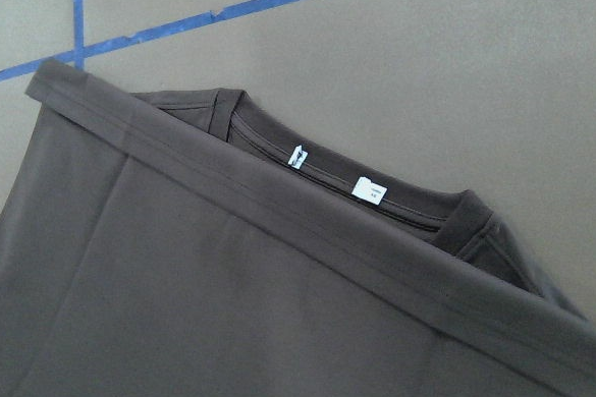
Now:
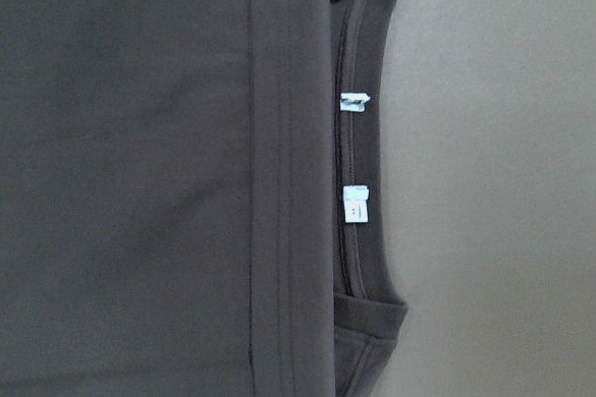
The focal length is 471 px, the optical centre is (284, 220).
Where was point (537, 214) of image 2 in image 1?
[440, 168]
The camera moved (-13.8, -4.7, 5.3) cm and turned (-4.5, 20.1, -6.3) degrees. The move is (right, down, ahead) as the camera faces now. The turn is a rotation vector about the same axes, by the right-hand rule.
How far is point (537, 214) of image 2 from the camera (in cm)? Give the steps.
Match in image 1: (440, 168)
Lens distortion: small
Corrected for the turn = (440, 168) rotated by (4.5, -20.1, 6.3) degrees = (277, 141)
Disparity in x = 277 − 537 = -260 px
Pixels from centre = 277 − 284 = -7 px
Depth = (focal length × move right − pixels from centre × move ahead) / disparity = (471 × (-13.8) − (-7) × 5.3) / (-260) = (-6499.8 − (-37.1)) / (-260) = -6462.7 / (-260) = 24.9 cm
